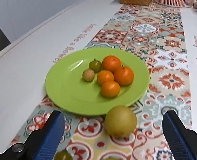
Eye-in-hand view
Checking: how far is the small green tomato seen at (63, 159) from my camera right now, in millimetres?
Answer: 222
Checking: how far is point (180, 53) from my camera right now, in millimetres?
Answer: 441
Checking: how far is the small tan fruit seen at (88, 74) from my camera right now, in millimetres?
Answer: 365
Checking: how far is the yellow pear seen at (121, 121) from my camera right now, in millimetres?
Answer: 245
